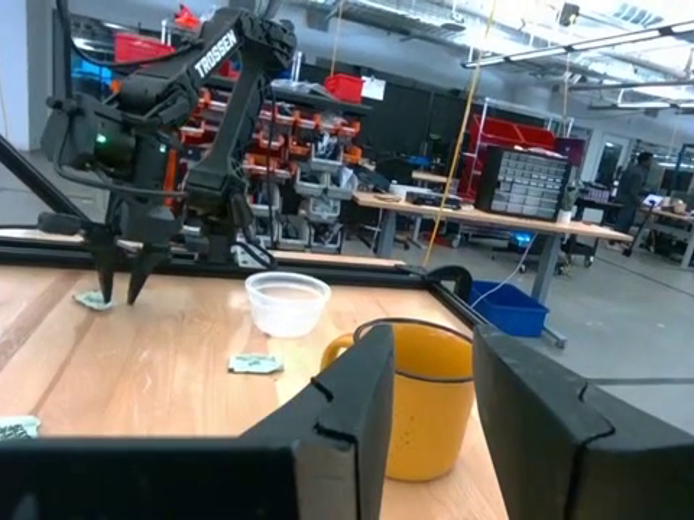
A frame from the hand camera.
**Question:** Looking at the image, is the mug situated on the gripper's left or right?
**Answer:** Right, that's it.

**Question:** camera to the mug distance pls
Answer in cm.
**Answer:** Roughly 42.6 cm.

